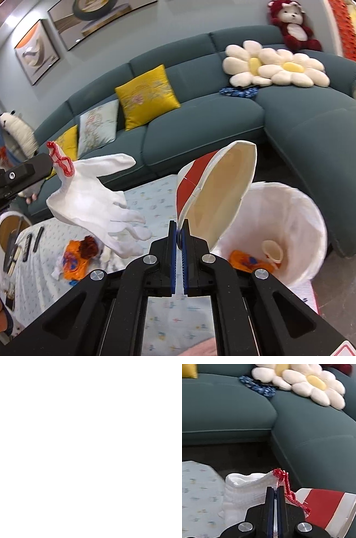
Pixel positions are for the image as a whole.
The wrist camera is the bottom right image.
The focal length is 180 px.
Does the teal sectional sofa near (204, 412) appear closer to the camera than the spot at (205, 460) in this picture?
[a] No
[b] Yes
[b] Yes

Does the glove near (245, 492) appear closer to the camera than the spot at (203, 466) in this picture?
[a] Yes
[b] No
[a] Yes

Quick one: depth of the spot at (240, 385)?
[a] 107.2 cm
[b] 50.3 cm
[a] 107.2 cm

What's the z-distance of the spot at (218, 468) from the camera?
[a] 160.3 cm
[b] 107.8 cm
[b] 107.8 cm

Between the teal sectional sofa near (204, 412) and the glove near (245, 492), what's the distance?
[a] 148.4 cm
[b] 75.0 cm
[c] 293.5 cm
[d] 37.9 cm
[b] 75.0 cm

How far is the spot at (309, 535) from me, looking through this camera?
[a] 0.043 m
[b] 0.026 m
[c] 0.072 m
[c] 0.072 m

